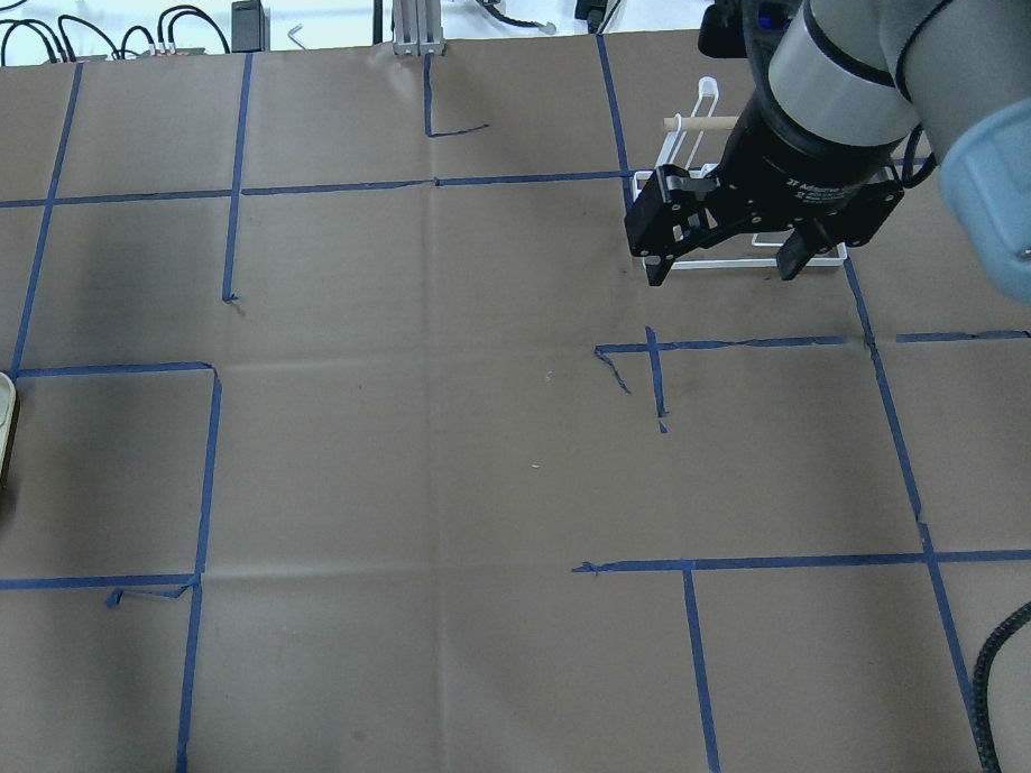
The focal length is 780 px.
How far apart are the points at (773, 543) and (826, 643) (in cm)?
9.9
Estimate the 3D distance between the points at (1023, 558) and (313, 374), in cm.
74.0
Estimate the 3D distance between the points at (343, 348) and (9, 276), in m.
0.43
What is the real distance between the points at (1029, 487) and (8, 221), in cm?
119.6
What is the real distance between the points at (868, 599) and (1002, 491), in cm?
19.0
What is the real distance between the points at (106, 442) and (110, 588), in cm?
16.0
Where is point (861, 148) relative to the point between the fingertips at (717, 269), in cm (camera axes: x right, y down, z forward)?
1.2, -4.1, -15.5
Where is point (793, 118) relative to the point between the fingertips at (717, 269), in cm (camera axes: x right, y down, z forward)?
-2.9, -5.1, -17.1
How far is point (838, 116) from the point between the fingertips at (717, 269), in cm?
19.3
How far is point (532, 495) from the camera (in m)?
0.81
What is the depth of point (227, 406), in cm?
87.3
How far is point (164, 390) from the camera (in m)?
0.89
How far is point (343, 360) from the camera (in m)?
0.89
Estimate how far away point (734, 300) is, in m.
0.90
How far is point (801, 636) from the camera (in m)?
0.74
